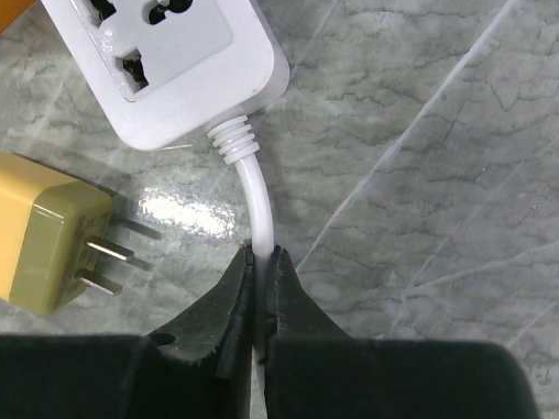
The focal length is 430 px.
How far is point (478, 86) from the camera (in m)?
0.133
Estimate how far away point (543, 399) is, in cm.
15.0
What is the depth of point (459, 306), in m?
0.147
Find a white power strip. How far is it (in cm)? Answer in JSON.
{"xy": [162, 24], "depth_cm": 11.0}
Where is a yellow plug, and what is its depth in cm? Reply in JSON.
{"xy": [20, 230], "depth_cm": 13.0}
